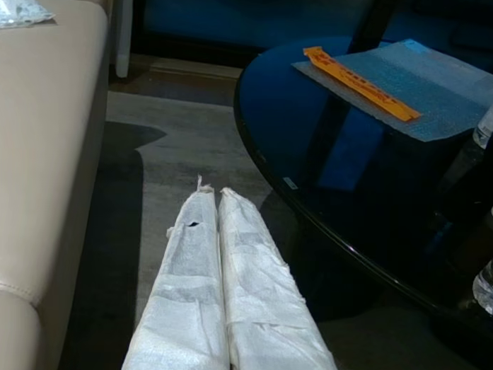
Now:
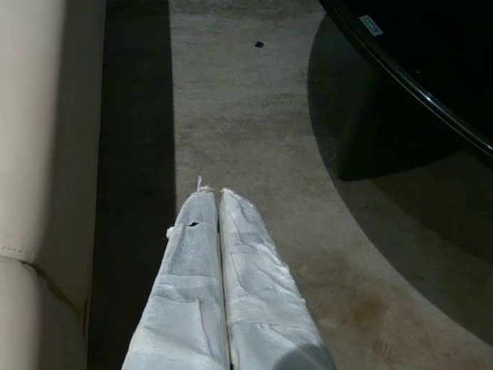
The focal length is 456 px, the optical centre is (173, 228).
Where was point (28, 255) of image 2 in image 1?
[34, 299]
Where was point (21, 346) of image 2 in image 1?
[20, 358]
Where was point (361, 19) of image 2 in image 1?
[284, 179]
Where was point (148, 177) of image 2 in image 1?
[112, 303]
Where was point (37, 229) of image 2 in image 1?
[42, 282]
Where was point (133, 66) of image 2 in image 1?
[109, 216]
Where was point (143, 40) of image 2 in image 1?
[120, 198]
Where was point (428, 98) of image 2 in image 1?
[326, 228]
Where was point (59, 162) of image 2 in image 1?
[62, 244]
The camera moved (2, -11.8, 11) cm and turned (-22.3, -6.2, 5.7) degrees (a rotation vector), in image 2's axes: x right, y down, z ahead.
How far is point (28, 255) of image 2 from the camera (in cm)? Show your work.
Match in image 1: (34, 299)
Lens distortion: small
Without the rotation = (34, 299) rotated by (22.3, 6.2, -5.7) degrees = (84, 131)
Parallax in y = 131 - 255 = -124 px
Pixels from centre = 131 - 228 = -97 px
Depth = (focal length × move down - pixels from centre × move ahead) / parallax = (456 × (-11.8) - (-97) × 11) / (-124) = (-5380.8 - (-1067)) / (-124) = -4313.8 / (-124) = 34.8 cm
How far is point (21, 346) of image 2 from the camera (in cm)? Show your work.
Match in image 1: (20, 358)
Lens distortion: small
Without the rotation = (20, 358) rotated by (22.3, 6.2, -5.7) degrees = (82, 187)
Parallax in y = 187 - 346 = -159 px
Pixels from centre = 187 - 228 = -41 px
Depth = (focal length × move down - pixels from centre × move ahead) / parallax = (456 × (-11.8) - (-41) × 11) / (-159) = (-5380.8 - (-451)) / (-159) = -4929.8 / (-159) = 31.0 cm
